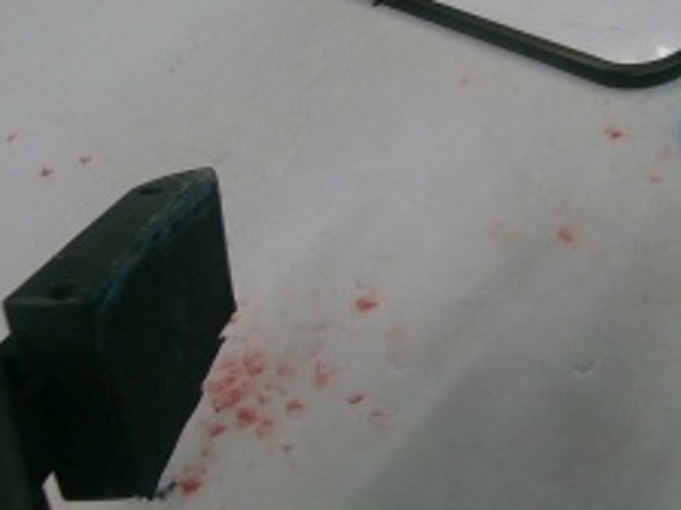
Order pixel x=250, y=292 and pixel x=342, y=438 by distance to the camera: which is closest? pixel x=342, y=438
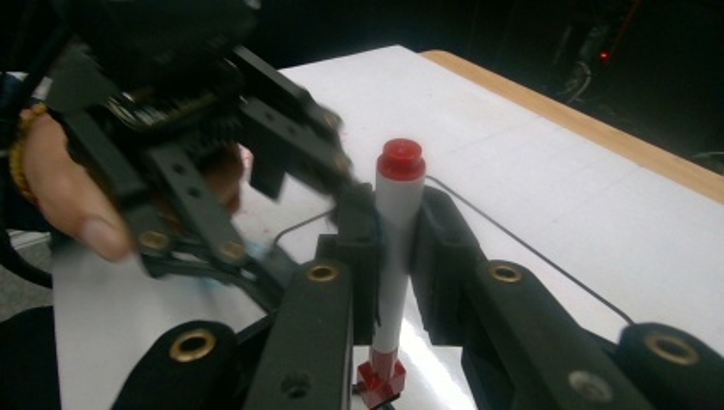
Order pixel x=147, y=94 and the red-capped marker seen at x=393, y=257 by distance to the camera: which is closest? the red-capped marker seen at x=393, y=257
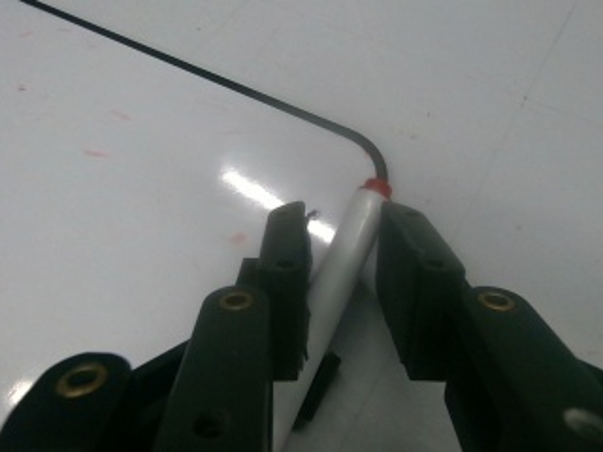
Order pixel x=151, y=29 and the board seen at x=102, y=142 by distance to the camera: which is closest? the board seen at x=102, y=142
